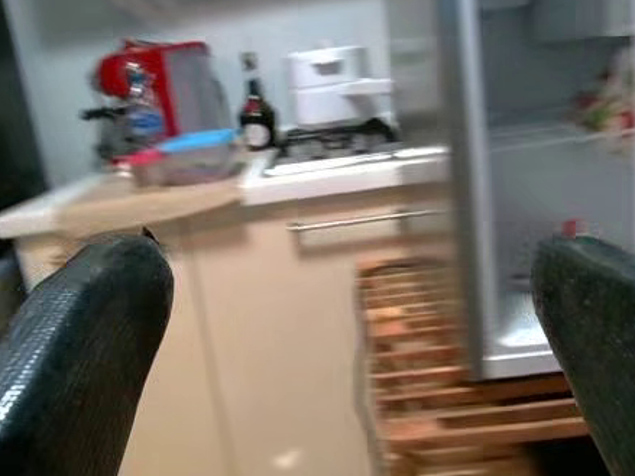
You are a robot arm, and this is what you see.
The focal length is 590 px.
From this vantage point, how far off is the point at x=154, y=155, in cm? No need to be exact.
100 cm

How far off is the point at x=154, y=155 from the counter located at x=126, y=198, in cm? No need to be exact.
9 cm

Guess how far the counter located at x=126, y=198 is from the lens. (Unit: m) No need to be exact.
0.98 m

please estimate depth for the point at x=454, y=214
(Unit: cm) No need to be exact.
61 cm

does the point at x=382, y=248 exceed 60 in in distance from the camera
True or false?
False

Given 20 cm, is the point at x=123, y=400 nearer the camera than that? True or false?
True

